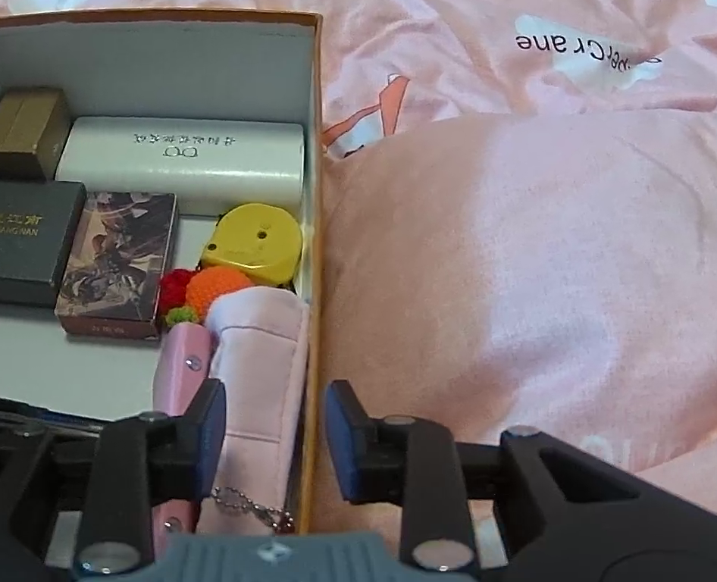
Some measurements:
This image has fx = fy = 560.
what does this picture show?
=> a gripper's view of an open box of small items resting on pink bedding.
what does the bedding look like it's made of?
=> soft woven fabric
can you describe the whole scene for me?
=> an open box with a white inside and an orange-brown edge sits on pink bedding, holding a mix of small things like little boxes, a white case, a yellow round-cornered object and some pink items. the dark jaws of a gripper reach in from the bottom of the view. the bedding on the right is soft and wrinkled, with a bit of printed lettering near the top.
How far away from the viewer does the surface at <462, 236> sit? Tell me briefly.
=> It's about 25.4cm away.
